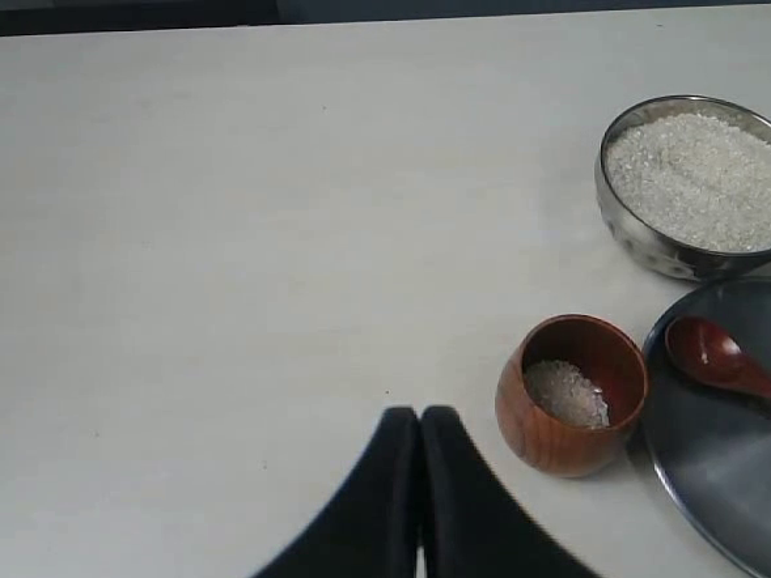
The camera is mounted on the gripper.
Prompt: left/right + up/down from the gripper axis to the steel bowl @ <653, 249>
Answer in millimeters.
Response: 150 mm right, 49 mm down

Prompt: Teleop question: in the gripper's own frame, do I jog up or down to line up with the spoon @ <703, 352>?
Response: Down

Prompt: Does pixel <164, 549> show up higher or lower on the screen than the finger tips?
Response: Lower

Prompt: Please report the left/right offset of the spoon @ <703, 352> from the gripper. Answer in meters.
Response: 0.183 m right

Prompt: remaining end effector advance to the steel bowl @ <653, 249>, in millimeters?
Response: 286 mm

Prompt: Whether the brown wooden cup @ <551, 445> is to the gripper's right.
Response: Yes

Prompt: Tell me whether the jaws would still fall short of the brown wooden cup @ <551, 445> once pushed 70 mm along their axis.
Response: Yes

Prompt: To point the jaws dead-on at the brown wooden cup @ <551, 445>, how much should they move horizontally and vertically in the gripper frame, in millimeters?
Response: 69 mm right, 118 mm down

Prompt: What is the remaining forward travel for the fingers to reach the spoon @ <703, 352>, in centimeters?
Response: 26.9 cm

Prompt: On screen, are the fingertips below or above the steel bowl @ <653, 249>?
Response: Below

